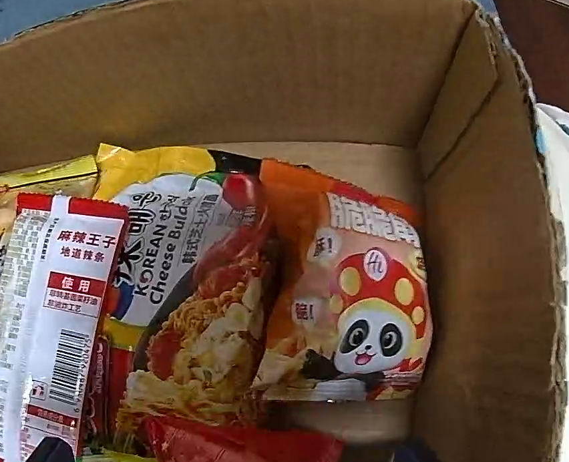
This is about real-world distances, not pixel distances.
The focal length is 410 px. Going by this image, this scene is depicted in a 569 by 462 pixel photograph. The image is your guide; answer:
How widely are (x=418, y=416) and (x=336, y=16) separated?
16.6 cm

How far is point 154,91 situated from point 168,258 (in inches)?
2.95

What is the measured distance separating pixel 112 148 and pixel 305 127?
0.328ft

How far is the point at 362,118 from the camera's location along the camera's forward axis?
188 mm

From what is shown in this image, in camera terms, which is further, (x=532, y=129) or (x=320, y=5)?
(x=320, y=5)

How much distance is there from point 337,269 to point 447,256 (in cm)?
5.2

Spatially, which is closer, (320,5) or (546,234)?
(546,234)

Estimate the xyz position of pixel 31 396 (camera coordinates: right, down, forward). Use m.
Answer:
(-0.108, 0.067, 0.142)

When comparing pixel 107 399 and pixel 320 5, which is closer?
pixel 320 5

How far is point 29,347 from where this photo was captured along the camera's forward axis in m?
0.149

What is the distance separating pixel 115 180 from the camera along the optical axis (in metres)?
0.195

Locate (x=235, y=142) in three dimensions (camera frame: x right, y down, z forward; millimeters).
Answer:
(-24, -47, 211)

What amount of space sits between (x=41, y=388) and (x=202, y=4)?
6.41 inches

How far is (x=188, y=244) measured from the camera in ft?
0.559

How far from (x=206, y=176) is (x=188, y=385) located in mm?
94

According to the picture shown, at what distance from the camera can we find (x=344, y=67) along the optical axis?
154 mm

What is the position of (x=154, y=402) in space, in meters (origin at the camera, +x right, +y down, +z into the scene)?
(-0.053, 0.069, 0.152)

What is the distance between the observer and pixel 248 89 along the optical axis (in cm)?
17.1

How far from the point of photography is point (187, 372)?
0.502ft

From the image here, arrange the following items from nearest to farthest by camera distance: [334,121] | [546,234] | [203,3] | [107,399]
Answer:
[546,234]
[203,3]
[107,399]
[334,121]

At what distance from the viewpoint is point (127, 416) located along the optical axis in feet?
0.503

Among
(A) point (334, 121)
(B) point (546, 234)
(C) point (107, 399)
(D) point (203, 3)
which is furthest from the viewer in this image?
(A) point (334, 121)

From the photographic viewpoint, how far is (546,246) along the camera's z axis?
0.301 feet
